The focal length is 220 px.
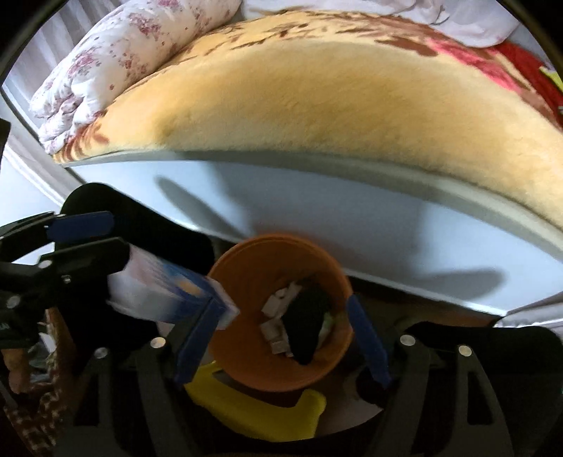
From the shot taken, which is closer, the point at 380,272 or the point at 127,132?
the point at 127,132

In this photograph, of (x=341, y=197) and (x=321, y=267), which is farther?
(x=321, y=267)

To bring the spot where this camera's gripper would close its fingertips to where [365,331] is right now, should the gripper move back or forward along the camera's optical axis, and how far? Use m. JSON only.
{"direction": "back", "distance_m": 0.040}

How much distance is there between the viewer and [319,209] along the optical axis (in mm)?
271

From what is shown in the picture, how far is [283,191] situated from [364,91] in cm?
17.3

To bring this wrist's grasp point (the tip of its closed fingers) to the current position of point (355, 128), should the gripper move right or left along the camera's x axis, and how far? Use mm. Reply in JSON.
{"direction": "right", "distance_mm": 43}

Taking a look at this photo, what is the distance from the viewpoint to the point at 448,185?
0.115 m

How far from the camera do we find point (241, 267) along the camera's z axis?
1.294 feet

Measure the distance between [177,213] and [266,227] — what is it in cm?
29.2

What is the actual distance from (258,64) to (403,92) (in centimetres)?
11.3

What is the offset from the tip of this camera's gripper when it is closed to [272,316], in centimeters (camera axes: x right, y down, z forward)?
(-2.9, 14.6, 39.3)

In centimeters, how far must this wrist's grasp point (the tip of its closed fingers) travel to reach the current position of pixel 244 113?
13.6

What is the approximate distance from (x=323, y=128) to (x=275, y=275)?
16.71 inches

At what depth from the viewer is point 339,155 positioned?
136 mm

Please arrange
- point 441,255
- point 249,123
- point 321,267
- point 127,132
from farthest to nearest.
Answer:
1. point 321,267
2. point 441,255
3. point 127,132
4. point 249,123

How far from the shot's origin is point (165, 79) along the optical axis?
18.4 centimetres

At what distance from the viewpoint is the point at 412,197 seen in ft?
0.566

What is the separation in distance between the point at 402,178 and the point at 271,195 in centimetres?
18.5

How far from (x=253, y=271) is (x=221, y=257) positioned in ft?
0.375

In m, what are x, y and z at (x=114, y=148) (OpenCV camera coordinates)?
(-0.238, -0.134, 0.213)

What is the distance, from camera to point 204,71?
0.510 feet

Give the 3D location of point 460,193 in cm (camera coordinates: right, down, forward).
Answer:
(12.7, -3.6, 11.5)

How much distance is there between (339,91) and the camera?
4.14 inches

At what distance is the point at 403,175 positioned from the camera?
12.9 cm

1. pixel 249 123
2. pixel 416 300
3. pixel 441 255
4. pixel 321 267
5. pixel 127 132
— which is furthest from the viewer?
pixel 416 300

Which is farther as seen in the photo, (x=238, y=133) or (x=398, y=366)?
(x=238, y=133)

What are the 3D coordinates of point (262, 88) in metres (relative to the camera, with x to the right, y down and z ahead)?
(-0.015, -0.110, 0.123)
